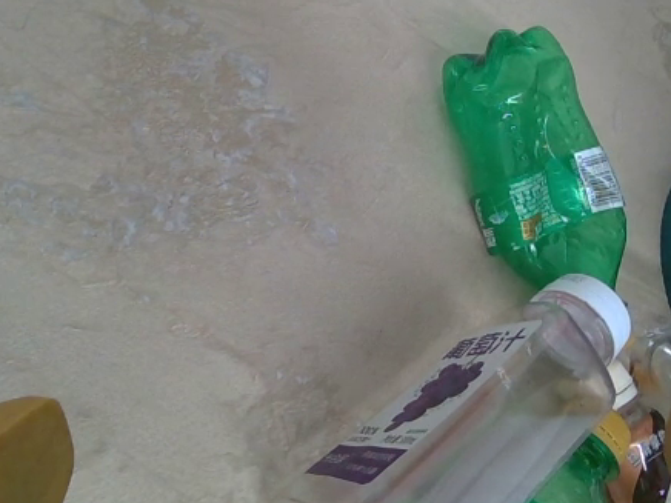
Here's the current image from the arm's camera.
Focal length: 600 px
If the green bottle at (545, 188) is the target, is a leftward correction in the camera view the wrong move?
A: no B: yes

B: yes

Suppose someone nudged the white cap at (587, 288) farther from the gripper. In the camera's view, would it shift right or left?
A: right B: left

A: right

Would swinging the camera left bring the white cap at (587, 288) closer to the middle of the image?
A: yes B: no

B: no

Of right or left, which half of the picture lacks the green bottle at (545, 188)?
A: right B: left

B: left

